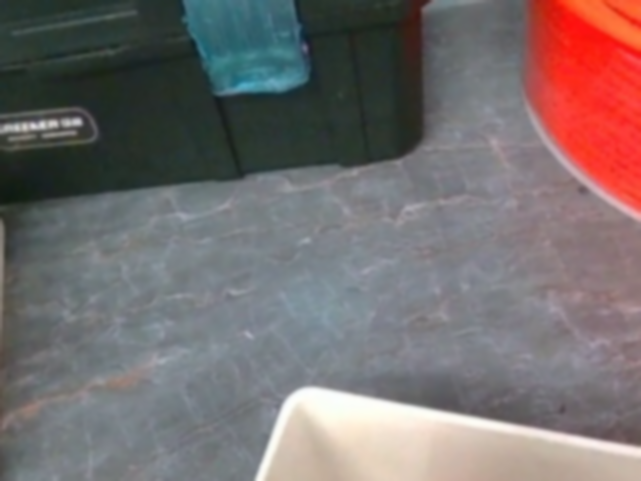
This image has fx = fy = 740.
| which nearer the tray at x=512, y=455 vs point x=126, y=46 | The tray at x=512, y=455 |
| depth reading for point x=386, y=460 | 23 centimeters |
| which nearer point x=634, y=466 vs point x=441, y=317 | Point x=634, y=466 |
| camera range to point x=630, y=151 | 32 centimeters |
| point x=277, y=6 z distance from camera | 31 centimeters |
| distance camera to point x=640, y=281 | 32 centimeters |
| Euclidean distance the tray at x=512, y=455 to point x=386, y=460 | 4 centimeters |
